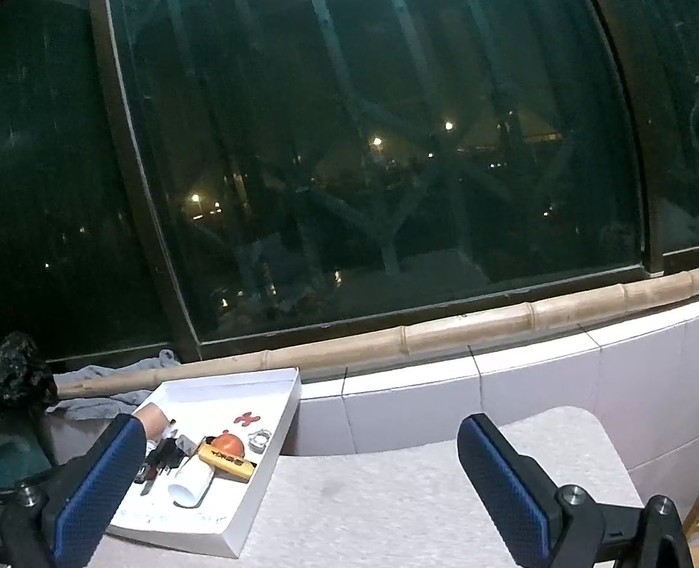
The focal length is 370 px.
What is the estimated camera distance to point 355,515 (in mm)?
296

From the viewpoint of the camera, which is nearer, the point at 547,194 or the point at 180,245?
the point at 547,194

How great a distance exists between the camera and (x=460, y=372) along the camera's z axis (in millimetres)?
501

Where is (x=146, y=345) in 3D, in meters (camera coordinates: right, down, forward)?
(-0.433, 0.129, 0.707)

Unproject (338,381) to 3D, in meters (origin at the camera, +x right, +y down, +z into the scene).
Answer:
(-0.015, 0.148, 0.550)

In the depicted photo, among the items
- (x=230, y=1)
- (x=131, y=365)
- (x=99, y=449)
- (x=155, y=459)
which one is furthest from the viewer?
(x=131, y=365)

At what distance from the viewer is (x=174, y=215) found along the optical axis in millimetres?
594

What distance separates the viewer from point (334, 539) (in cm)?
27.2

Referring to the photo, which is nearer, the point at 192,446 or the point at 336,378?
the point at 192,446

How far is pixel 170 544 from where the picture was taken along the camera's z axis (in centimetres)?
25.8

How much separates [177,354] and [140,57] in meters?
0.60

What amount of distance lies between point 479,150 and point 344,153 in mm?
209

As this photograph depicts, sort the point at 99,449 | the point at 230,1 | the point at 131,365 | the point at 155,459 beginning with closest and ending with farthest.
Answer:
the point at 99,449
the point at 155,459
the point at 230,1
the point at 131,365

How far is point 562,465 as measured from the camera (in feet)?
0.93

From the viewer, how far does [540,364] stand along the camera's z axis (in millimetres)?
472

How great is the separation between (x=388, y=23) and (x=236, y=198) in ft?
1.26

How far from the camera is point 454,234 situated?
0.56m

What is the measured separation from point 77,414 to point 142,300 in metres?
0.29

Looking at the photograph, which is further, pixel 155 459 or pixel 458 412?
pixel 458 412

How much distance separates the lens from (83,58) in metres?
0.53

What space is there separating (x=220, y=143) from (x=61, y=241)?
0.47m

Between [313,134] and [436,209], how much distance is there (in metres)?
0.22

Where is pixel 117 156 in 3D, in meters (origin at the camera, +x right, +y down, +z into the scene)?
(-0.407, -0.238, 0.548)
